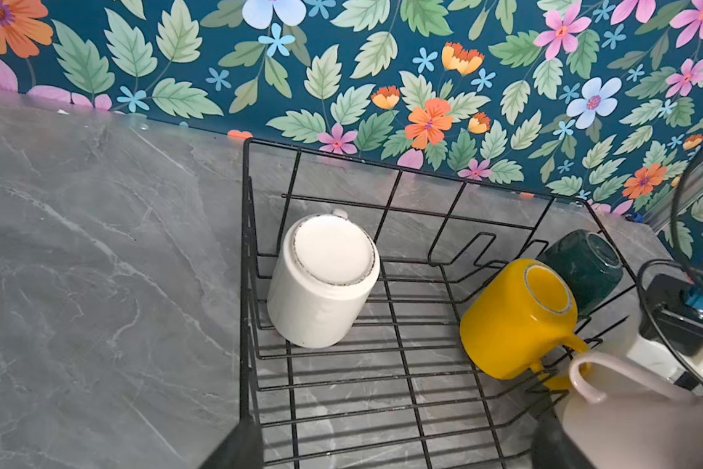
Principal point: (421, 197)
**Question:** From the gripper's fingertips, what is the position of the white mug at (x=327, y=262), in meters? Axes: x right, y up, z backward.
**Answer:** (-0.062, 0.007, -0.238)

